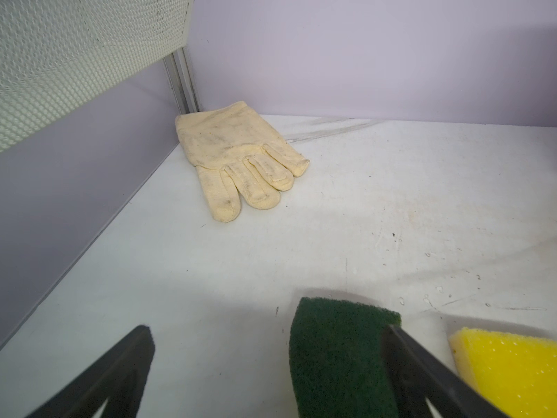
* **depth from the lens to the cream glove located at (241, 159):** 31.1 centimetres.
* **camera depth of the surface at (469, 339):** 15.1 centimetres.
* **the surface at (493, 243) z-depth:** 21.8 centimetres.
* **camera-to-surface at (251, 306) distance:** 19.0 centimetres.
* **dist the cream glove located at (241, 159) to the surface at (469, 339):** 26.9 centimetres.
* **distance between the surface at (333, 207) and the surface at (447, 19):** 28.5 centimetres.
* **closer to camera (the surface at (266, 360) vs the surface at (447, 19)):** The surface at (266, 360).
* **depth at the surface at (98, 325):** 18.5 centimetres.
